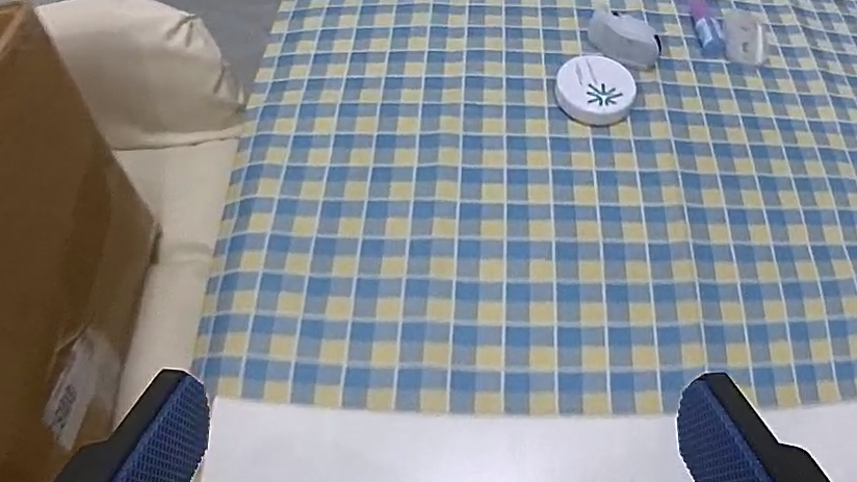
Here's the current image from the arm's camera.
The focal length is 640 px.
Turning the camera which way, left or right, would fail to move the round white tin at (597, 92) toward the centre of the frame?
Left
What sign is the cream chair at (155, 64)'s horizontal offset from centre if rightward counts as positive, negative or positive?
Negative
